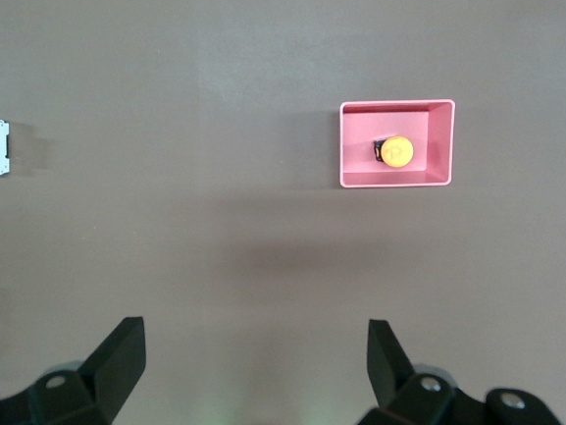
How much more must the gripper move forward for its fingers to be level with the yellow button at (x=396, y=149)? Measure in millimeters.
Approx. 315mm.
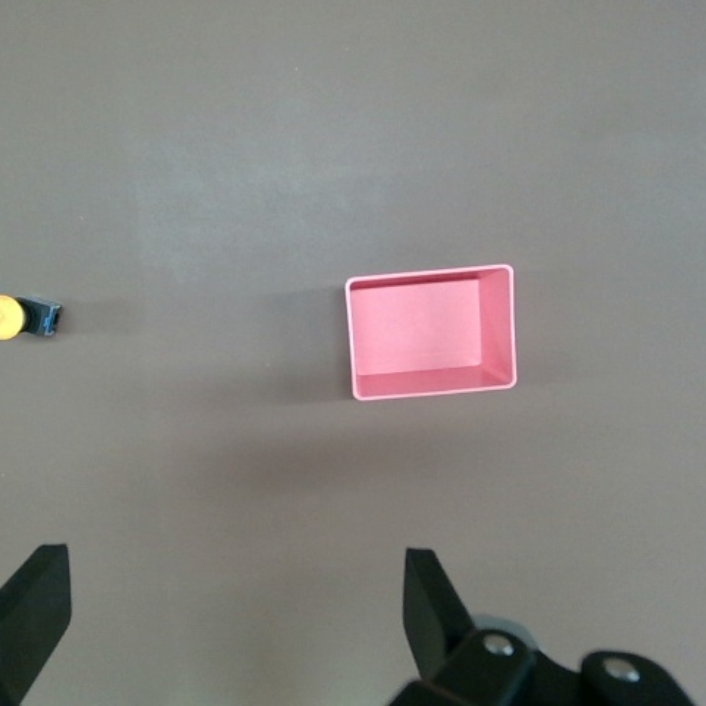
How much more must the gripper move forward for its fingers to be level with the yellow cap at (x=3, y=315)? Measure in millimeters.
Approx. 340mm.
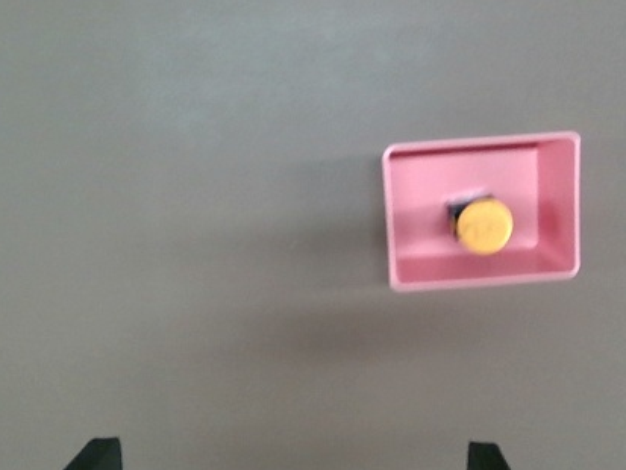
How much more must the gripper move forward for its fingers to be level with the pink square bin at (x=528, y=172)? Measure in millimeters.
Approx. 342mm.
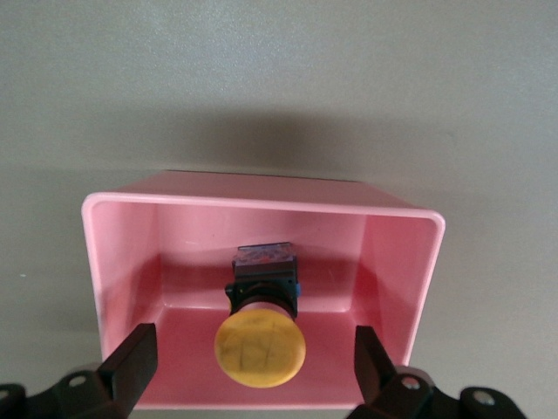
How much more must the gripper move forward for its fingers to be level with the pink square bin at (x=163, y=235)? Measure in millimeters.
Approx. 46mm.
